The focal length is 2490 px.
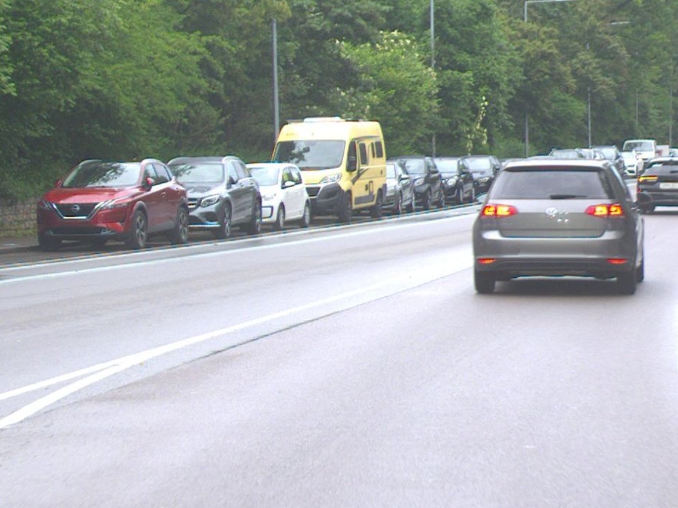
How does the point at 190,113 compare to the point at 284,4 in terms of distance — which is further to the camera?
the point at 284,4

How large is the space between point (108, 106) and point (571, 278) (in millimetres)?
29697

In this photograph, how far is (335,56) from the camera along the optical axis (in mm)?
72532

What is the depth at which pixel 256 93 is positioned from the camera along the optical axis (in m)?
68.1

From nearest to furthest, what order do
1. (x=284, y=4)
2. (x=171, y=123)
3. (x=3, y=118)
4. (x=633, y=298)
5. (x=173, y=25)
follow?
(x=633, y=298) < (x=3, y=118) < (x=173, y=25) < (x=171, y=123) < (x=284, y=4)

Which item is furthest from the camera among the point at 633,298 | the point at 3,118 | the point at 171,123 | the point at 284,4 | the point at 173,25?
the point at 284,4

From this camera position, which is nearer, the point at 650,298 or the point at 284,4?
the point at 650,298

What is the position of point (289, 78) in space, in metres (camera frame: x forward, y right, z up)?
(68.42, -1.36, 4.79)

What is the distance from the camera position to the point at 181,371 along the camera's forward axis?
17.0 metres

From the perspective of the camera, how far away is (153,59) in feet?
172

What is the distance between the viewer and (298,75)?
68.3 m

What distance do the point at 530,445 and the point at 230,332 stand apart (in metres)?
8.47

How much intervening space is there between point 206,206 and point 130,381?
30852 millimetres

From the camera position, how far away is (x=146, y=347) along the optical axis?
19.3 metres

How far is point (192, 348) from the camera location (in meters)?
19.2

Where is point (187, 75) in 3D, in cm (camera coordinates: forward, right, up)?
(5326, -322, 379)

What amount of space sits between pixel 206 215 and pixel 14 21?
7.82m

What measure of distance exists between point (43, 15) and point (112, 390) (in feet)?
106

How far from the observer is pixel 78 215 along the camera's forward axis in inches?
1734

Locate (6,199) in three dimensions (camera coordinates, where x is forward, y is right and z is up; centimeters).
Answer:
(4806, -637, 104)

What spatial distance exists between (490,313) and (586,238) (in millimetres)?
2681

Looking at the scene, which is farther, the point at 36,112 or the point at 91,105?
the point at 91,105

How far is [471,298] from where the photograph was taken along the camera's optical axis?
2523 cm
